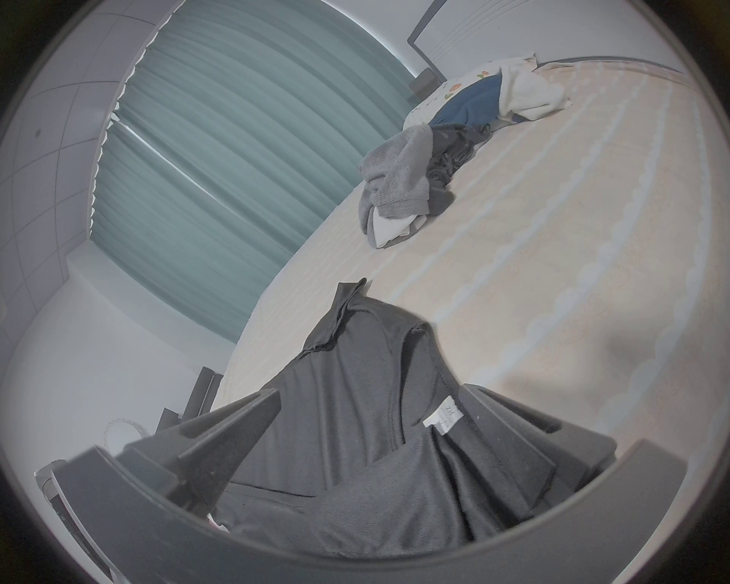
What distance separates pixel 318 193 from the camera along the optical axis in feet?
4.496

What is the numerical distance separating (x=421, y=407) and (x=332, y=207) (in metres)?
1.521

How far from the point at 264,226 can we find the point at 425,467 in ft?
5.742

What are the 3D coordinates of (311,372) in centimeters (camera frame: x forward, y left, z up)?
(29.4, 8.4, -12.6)

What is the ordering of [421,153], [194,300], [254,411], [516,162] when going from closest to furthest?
1. [254,411]
2. [516,162]
3. [421,153]
4. [194,300]

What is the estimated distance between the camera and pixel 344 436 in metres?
0.181

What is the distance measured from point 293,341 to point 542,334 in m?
0.438

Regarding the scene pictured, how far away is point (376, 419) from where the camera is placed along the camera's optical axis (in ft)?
0.553

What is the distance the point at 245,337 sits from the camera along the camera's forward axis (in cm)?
103.7

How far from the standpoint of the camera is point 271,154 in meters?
1.157

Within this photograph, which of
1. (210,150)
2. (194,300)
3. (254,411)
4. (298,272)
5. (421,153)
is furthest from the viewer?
(194,300)

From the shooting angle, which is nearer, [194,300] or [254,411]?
[254,411]

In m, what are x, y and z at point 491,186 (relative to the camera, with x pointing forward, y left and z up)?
(0.229, -0.180, 0.150)

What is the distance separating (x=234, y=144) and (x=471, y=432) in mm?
1808

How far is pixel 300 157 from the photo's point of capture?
1203mm

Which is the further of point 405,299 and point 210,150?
point 210,150

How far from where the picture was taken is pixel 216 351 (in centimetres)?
206.9

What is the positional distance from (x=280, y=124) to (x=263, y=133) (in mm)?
138

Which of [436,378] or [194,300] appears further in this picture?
[194,300]

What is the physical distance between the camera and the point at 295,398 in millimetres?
287

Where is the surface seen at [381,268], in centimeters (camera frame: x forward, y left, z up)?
(32.7, -2.8, 4.0)

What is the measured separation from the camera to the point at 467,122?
288 mm

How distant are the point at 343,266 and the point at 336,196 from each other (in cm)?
115.9
